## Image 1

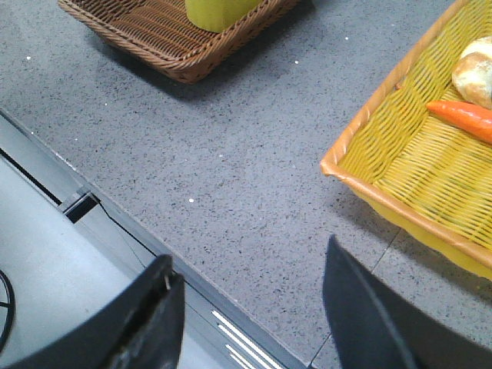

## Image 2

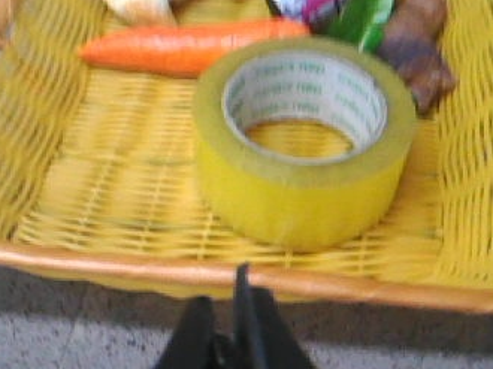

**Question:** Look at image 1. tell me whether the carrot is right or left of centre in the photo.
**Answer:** Right.

